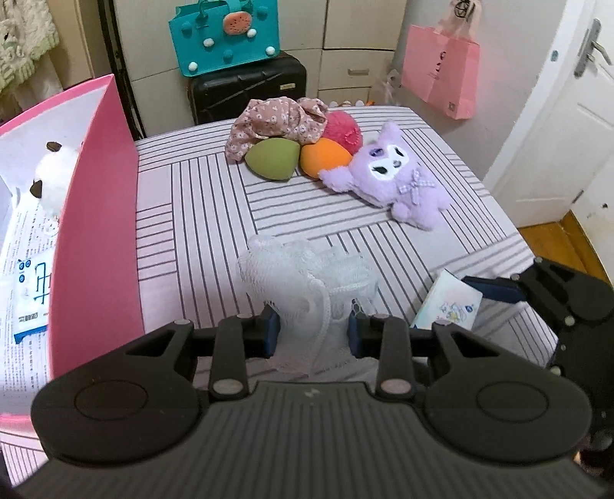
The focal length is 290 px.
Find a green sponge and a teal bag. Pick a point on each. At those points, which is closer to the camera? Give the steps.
Green sponge: at (272, 159), depth ≈ 25.0 cm
Teal bag: at (226, 34), depth ≈ 59.5 cm
Comparison: 25.0 < 59.5
Answer: green sponge
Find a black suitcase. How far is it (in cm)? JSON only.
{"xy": [250, 88], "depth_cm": 71.2}
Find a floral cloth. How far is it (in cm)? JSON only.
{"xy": [279, 114], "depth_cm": 23.3}
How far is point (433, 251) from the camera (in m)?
0.24
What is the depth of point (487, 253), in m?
0.24
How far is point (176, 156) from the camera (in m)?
0.28
